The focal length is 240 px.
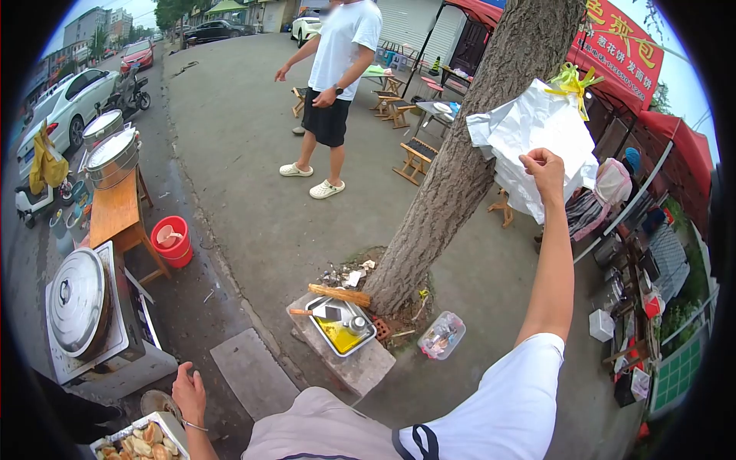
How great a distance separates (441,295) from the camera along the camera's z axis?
1.572 m

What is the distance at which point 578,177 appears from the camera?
0.340 metres

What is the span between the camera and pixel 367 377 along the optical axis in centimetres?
103.8

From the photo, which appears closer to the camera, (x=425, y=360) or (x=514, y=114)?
(x=514, y=114)

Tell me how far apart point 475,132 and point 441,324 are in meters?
1.179

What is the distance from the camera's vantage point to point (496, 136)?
43.3 cm

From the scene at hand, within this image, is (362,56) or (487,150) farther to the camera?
(362,56)

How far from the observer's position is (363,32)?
0.894 meters

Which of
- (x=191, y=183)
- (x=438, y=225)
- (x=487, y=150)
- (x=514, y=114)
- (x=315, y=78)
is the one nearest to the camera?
(x=514, y=114)

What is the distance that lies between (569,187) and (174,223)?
2027mm

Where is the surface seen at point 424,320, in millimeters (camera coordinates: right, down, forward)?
(390, 624, 1423)

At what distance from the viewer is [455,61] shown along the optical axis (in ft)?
16.866

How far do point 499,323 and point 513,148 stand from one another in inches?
57.23

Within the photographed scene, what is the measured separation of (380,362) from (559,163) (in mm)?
1196

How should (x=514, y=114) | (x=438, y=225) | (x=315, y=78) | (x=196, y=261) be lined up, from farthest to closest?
(x=196, y=261), (x=315, y=78), (x=438, y=225), (x=514, y=114)

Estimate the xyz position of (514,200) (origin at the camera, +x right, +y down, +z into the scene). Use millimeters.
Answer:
(415, -67, 560)

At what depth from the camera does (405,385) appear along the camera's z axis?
3.823 feet

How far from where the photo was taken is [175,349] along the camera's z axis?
0.976 metres

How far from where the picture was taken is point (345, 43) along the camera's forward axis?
0.990 meters

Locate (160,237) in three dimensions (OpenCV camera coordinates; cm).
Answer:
(-144.7, 9.4, 122.4)

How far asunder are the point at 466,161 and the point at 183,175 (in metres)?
2.614

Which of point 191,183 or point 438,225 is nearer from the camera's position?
point 438,225

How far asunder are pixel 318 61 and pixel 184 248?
60.29 inches
